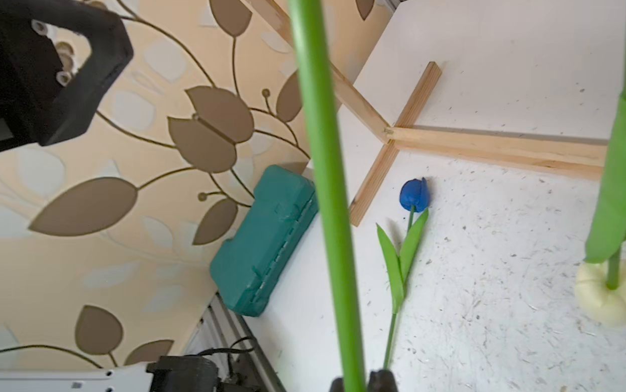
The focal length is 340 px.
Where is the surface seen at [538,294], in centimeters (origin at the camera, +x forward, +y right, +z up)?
(27.1, 19.9, -8.1)

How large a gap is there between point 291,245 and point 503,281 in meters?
0.367

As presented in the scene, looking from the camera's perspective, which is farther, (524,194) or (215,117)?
(215,117)

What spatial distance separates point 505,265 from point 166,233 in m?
0.602

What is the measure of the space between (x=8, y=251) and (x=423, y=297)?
64.2cm

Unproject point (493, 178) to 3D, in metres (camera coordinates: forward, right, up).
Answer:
(0.359, 0.206, 0.018)

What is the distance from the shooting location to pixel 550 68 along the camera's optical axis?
1.200 feet

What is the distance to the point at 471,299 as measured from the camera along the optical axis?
1.042ft

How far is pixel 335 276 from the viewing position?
0.064 meters

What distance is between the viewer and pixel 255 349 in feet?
1.845

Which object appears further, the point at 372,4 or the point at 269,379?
the point at 372,4

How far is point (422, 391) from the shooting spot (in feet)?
1.035

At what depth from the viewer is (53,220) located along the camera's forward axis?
60.9 cm

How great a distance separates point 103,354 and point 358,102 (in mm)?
656

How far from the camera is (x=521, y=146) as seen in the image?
0.305 meters

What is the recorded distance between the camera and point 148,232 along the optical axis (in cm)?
67.5

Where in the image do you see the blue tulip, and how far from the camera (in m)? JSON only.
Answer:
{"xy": [413, 194], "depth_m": 0.408}

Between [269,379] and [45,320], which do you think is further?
[45,320]
